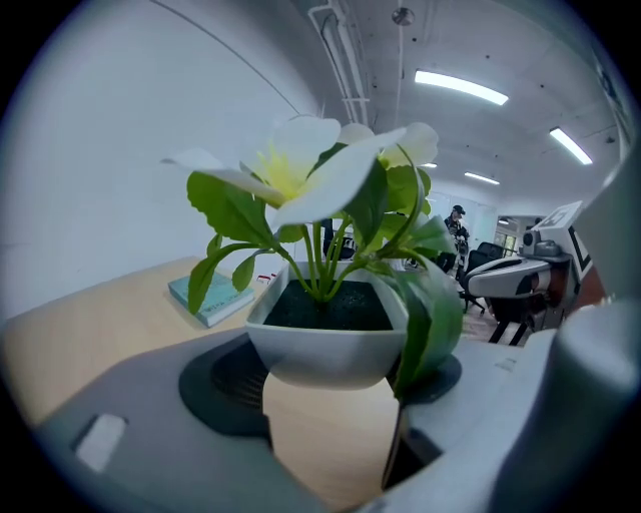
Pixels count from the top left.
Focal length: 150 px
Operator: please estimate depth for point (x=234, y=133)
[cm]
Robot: Looks like 72.6 cm.
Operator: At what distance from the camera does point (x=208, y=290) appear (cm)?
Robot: 36.2 cm from the camera.
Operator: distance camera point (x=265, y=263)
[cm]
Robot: 133.9 cm.
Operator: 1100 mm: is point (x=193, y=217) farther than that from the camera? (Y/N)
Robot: N
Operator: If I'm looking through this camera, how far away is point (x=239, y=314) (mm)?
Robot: About 344 mm.
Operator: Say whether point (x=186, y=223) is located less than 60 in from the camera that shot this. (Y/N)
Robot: Y
